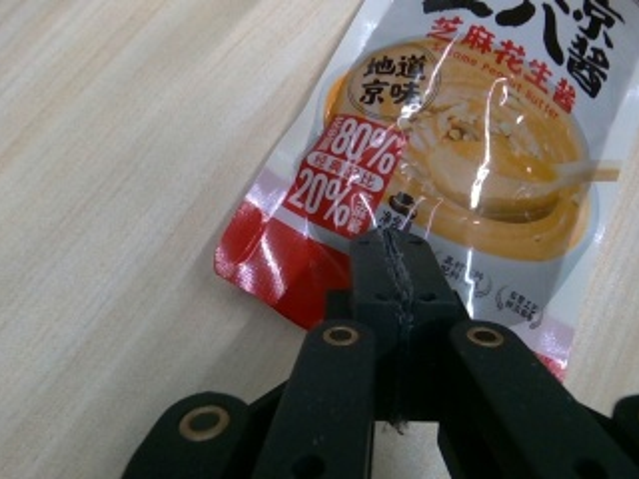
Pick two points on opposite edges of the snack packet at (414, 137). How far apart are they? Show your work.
True size ≈ 9.3 cm
Endpoints: (310, 101), (609, 204)
Size in pixels = sqrt((609 - 310)^2 + (204 - 101)^2) = 316 px
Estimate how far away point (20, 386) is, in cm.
10.3
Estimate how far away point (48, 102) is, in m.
0.118
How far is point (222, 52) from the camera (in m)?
0.128
